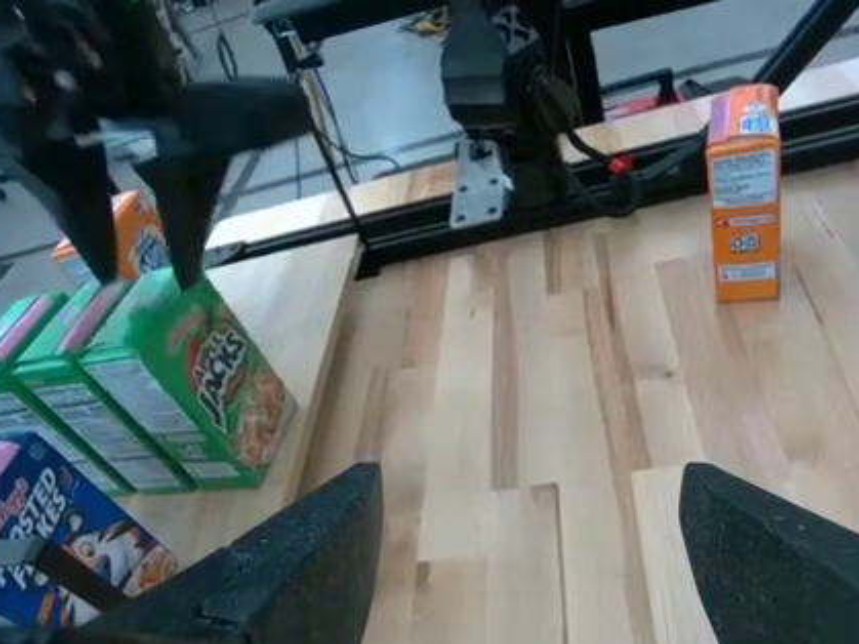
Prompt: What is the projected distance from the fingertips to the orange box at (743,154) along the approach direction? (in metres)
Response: 0.321

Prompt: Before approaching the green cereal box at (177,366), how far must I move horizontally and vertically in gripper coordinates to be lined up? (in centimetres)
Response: 17.2 left, 6.3 down

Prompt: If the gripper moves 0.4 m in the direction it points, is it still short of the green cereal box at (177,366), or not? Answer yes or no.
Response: No.

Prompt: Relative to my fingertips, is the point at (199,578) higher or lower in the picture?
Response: Lower.

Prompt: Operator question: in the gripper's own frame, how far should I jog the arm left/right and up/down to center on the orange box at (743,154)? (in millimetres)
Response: 150 right, 44 up

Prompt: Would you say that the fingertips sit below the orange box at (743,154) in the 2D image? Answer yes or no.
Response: Yes.

